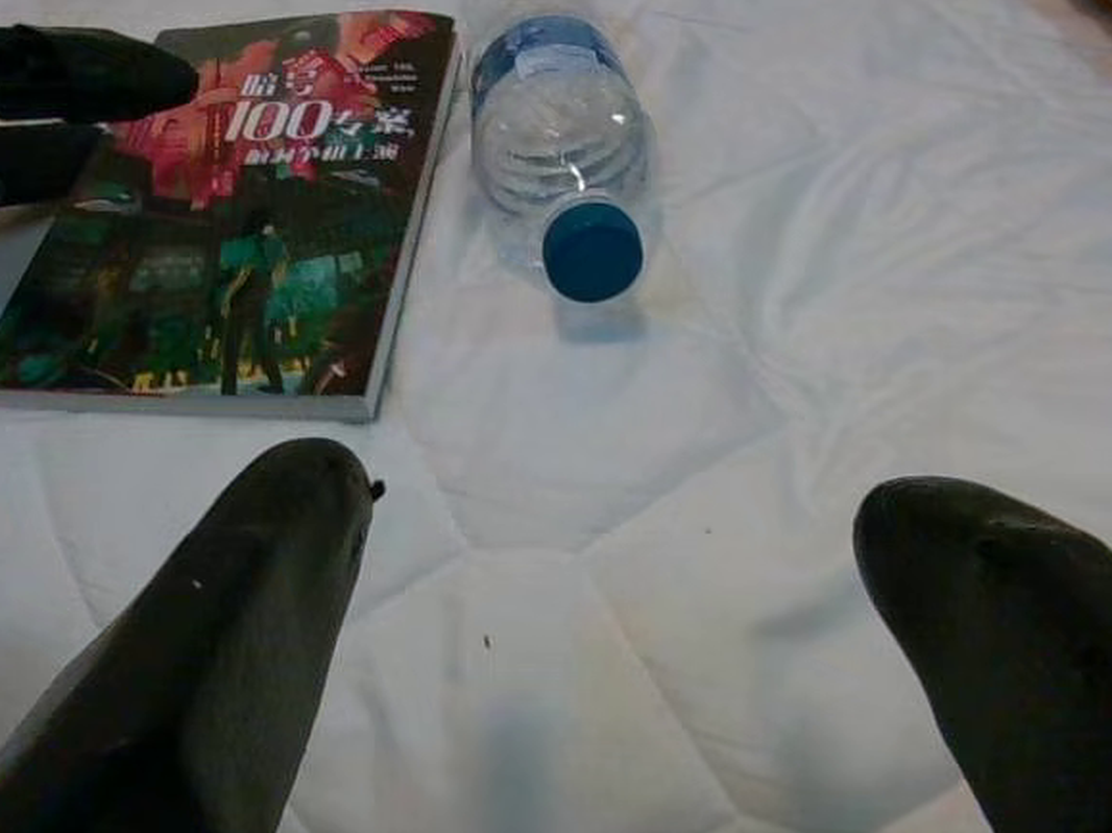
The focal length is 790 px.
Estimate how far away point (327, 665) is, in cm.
9.3
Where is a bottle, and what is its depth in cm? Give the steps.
Position in the image: (561, 123)
Endpoints: (472, 145), (650, 135)
Size in pixels = sqrt((650 - 472)^2 + (145 - 135)^2) = 178 px
Real size: about 6.4 cm
Depth = focal length * real size / size in pixels = 790 * 6.4 / 178 = 28.4 cm
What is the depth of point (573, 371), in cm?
26.7
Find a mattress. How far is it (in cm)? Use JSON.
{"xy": [621, 682], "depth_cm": 22.6}
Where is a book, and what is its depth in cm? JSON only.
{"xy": [219, 269], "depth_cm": 28.8}
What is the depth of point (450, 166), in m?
0.318
